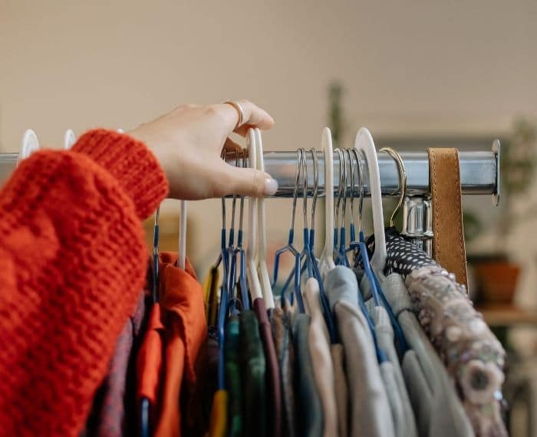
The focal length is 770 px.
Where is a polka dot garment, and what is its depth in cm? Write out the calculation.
Location: (401, 254)
Edge pixels: (370, 237), (437, 266)
Size in the image = sqrt((437 - 370)**2 + (266 - 237)**2) = 73 px
Physical size ~ 6.9 cm
Distance = focal length * physical size / size in the image = 770 * 6.9 / 73 = 72.8 cm
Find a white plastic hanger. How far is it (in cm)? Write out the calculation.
Location: (262, 231)
Edge pixels: (258, 127), (267, 308)
Size in the image = sqrt((267 - 258)**2 + (308 - 127)**2) = 181 px
Physical size ~ 17.4 cm
Distance = focal length * physical size / size in the image = 770 * 17.4 / 181 = 74.0 cm
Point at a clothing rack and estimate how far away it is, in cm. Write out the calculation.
Location: (390, 185)
Edge pixels: (227, 160), (499, 188)
Size in the image = sqrt((499 - 227)**2 + (188 - 160)**2) = 273 px
Physical size ~ 27.4 cm
Distance = focal length * physical size / size in the image = 770 * 27.4 / 273 = 77.3 cm
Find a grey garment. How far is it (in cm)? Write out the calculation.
Location: (418, 391)
Edge pixels: (409, 350), (427, 435)
Size in the image = sqrt((427 - 409)**2 + (435 - 350)**2) = 87 px
Physical size ~ 7.1 cm
Distance = focal length * physical size / size in the image = 770 * 7.1 / 87 = 62.8 cm
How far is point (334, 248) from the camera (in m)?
0.791
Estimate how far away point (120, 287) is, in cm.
58.1
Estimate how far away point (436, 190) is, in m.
0.765
